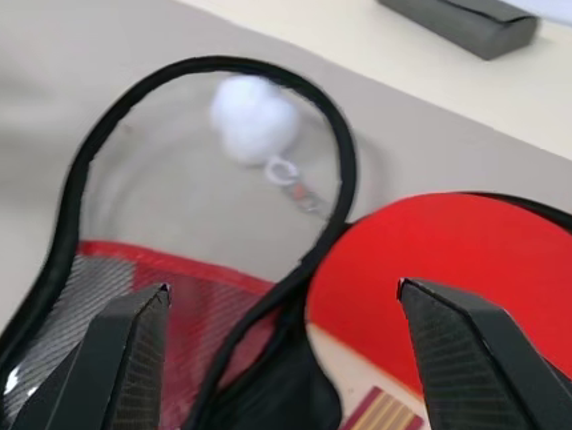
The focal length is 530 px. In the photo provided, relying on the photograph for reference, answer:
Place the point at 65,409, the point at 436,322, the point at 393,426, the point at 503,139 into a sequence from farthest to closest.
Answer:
the point at 503,139
the point at 393,426
the point at 436,322
the point at 65,409

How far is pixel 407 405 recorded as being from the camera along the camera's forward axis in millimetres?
234

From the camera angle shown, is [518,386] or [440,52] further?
[440,52]

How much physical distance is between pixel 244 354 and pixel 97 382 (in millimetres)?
194

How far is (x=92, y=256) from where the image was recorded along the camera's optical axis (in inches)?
11.33

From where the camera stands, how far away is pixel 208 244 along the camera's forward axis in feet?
1.03

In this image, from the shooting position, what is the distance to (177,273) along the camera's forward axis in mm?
281

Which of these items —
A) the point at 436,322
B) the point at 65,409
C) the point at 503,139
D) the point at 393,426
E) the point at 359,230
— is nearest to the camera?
the point at 65,409

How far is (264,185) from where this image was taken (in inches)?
13.80

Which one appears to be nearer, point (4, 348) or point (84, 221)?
point (4, 348)

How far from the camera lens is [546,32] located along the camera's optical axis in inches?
21.14

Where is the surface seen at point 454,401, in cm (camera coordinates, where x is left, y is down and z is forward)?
(-2.6, 2.9, 8.2)

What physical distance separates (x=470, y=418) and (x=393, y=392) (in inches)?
6.73

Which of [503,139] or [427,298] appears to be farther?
[503,139]

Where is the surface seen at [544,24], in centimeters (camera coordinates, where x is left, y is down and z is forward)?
(-24.8, -18.3, 54.9)

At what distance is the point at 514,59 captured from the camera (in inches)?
19.65

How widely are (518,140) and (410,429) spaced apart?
250 millimetres

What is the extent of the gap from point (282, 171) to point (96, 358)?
11.61 inches

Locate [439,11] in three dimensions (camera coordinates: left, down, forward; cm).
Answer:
(-14.2, -19.0, 52.4)

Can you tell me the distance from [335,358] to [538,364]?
186mm

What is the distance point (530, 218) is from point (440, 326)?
25.7 centimetres

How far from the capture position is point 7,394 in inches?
9.32

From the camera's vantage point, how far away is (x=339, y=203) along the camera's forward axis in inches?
12.37
